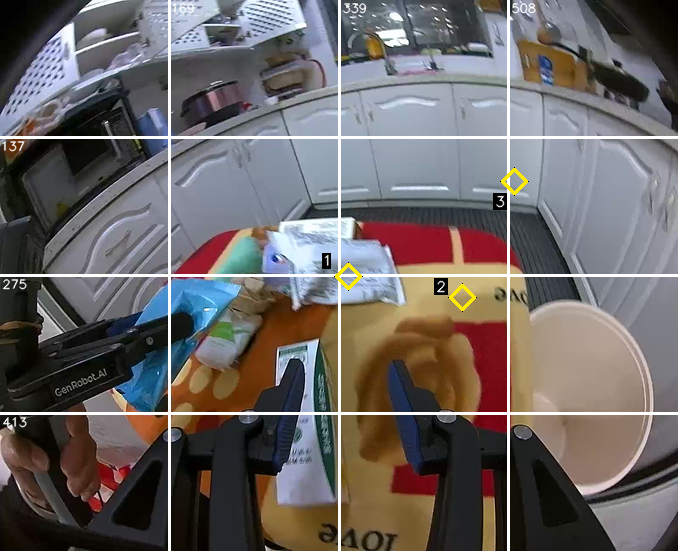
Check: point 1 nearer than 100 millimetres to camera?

no

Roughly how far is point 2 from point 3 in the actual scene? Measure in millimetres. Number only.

1287

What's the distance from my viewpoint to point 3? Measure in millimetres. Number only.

1048

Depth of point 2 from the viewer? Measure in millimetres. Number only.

248

